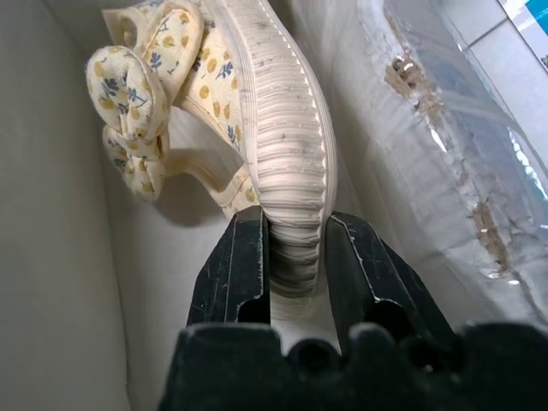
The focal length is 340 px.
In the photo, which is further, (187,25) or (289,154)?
(187,25)

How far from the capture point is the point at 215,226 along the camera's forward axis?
173mm

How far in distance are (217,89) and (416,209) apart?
0.075 meters

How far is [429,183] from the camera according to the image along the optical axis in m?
0.090

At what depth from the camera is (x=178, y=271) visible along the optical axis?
0.540ft

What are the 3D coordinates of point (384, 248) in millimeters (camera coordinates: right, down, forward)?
(25, 10, 75)

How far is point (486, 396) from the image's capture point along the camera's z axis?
0.046 m

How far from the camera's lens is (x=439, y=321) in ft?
0.204

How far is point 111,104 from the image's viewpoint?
121 mm

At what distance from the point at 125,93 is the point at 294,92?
6.3 cm

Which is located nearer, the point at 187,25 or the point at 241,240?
the point at 241,240

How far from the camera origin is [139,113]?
11.6 cm

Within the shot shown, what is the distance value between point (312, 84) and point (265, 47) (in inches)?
0.81

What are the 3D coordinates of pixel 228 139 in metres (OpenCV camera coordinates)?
(-0.014, -0.023, 0.116)

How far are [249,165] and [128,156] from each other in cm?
7.6

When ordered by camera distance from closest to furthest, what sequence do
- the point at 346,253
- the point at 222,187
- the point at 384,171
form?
the point at 346,253, the point at 384,171, the point at 222,187

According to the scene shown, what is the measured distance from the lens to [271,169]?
3.38 inches

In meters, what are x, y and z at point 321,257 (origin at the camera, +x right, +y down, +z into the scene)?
(0.014, 0.014, 0.090)

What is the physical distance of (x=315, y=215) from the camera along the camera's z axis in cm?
8.5

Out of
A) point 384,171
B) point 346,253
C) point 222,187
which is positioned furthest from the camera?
point 222,187

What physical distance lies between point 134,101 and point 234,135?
0.039 metres

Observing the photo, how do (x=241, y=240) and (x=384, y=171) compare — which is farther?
(x=384, y=171)

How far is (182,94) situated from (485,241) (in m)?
0.110
